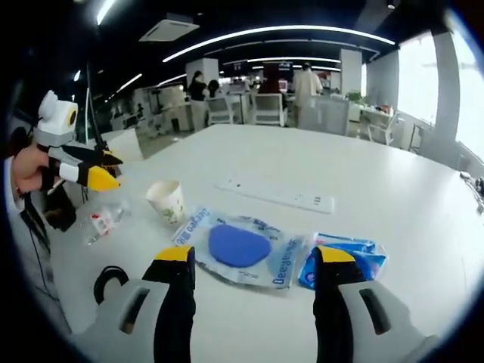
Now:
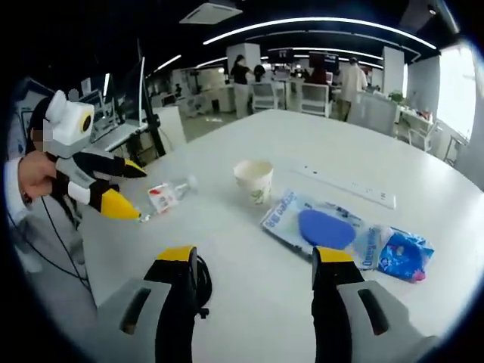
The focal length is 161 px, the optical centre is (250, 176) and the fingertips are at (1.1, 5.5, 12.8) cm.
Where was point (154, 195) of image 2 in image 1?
[95, 219]
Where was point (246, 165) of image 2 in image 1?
[157, 187]
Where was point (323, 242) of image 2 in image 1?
[230, 258]
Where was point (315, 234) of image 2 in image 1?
[222, 250]
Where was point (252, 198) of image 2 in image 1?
[165, 217]
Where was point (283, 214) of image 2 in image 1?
[194, 231]
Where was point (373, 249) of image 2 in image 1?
[288, 265]
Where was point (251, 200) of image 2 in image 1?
[165, 219]
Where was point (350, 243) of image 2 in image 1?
[263, 258]
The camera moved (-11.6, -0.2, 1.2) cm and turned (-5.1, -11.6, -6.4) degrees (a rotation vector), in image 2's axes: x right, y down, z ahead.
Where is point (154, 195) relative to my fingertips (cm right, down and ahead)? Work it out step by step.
In image 1: (95, 219)
Lens distortion: too large to triangulate
Depth by eye ≈ 28.9 cm
Right of the camera ≈ -19.9 cm
Down from the camera ≈ 4.0 cm
Offset = (right, down, depth) − fingertips = (-19.9, 4.0, 28.9) − (1.1, 5.5, 12.8) = (-21.0, -1.5, 16.1) cm
Is that point where the fingertips would close? no
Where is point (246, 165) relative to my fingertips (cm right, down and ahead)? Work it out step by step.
In image 1: (157, 187)
Lens distortion: too large to triangulate
Depth by eye ≈ 31.4 cm
Right of the camera = (x − centre x) × depth ÷ focal length = (246 − 250) × 31.4 ÷ 161 = -0.8 cm
Down from the camera = (y − centre y) × depth ÷ focal length = (165 − 176) × 31.4 ÷ 161 = -2.1 cm
Offset = (right, down, depth) − fingertips = (-0.8, -2.1, 31.4) − (1.1, 5.5, 12.8) = (-1.9, -7.6, 18.6) cm
Is that point where the fingertips would close? no
